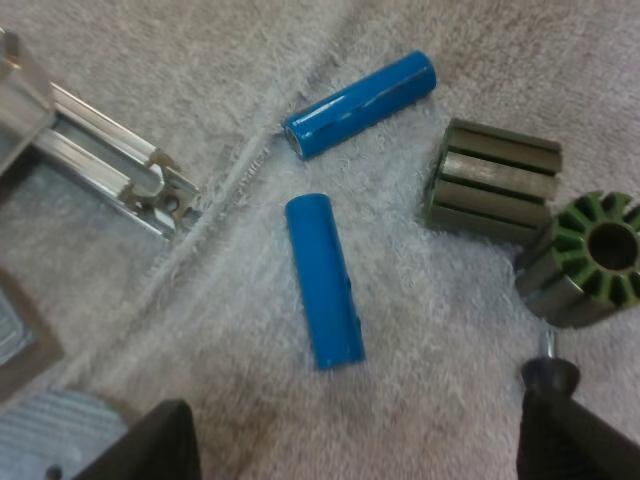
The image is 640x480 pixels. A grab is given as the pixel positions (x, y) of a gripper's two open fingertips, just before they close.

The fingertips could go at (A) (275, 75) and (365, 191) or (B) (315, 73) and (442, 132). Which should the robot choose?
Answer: A

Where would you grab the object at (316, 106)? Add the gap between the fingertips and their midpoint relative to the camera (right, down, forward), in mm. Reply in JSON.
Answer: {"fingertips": [[335, 75], [385, 147]], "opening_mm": 40, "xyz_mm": [11, -59, 257]}

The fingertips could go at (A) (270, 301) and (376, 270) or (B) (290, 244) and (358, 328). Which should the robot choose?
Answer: A

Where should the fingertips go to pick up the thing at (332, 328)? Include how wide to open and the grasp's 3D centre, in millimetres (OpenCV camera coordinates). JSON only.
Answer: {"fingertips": [[270, 294], [375, 272]], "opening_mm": 41, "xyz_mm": [-3, 12, 233]}

